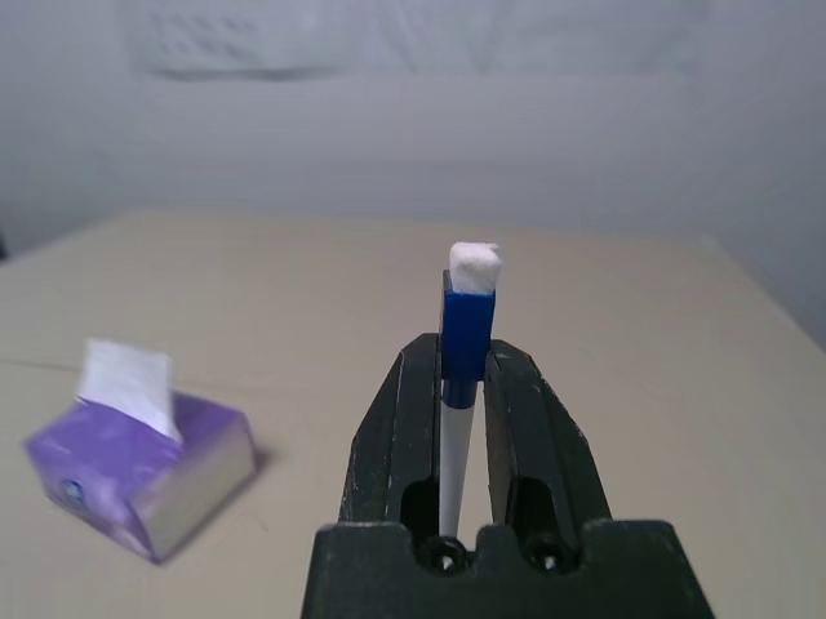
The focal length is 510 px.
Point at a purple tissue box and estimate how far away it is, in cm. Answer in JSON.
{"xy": [145, 489], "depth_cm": 31.3}
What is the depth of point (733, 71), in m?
1.07
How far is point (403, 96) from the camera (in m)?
1.23
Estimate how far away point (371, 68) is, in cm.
120.9
